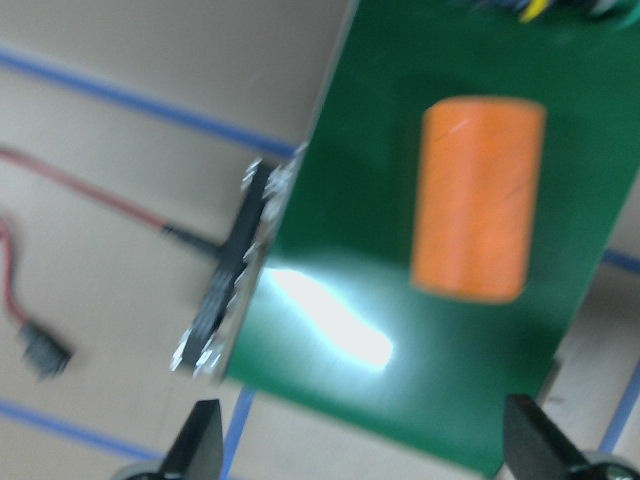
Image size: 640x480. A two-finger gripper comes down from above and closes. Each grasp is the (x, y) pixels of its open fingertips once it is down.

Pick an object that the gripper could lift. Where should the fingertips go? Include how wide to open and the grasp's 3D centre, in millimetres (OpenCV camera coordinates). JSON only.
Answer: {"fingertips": [[24, 362], [70, 328]], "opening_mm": 43, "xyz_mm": [-188, 71, 315]}

